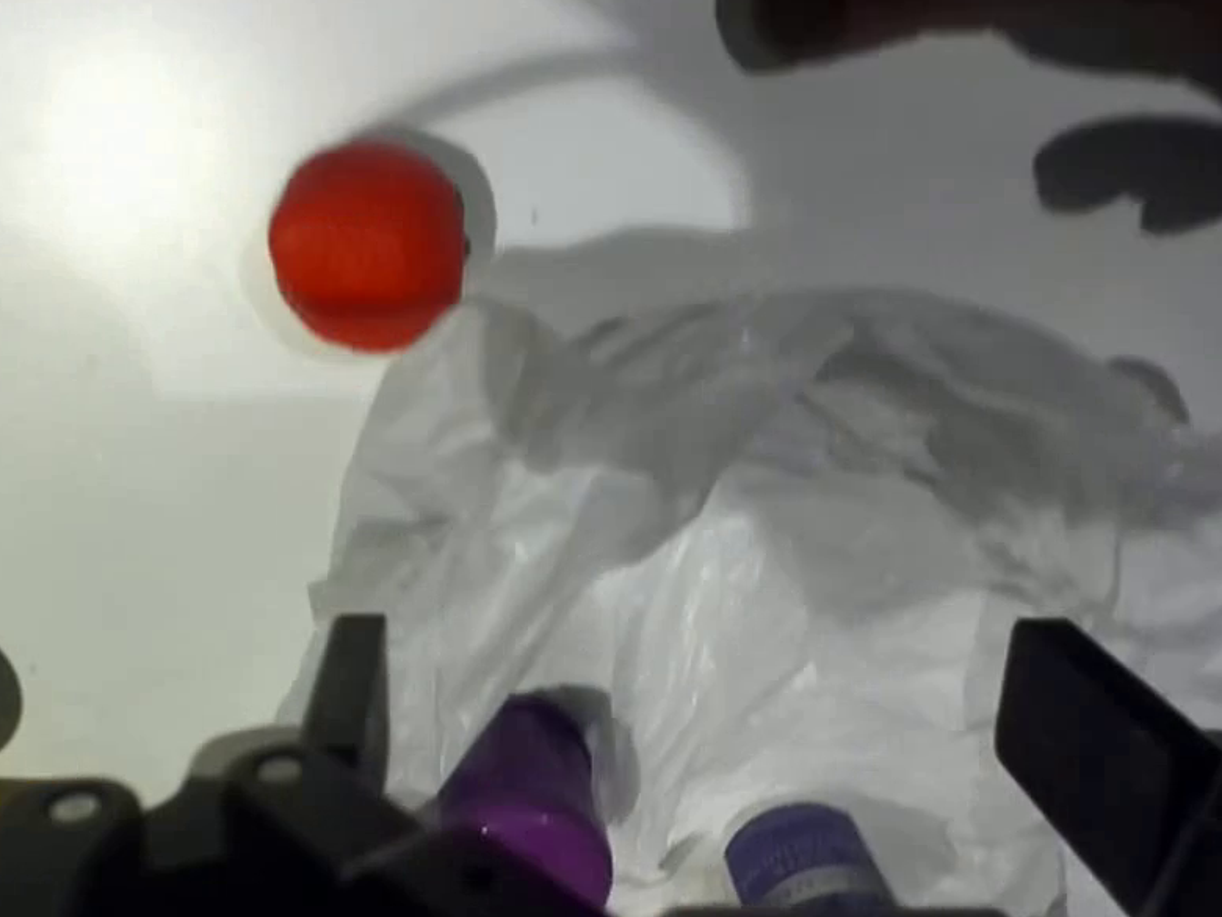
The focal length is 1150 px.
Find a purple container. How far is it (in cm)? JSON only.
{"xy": [801, 866], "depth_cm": 31.9}
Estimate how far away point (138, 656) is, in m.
0.330
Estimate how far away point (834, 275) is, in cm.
29.5
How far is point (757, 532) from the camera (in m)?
0.316
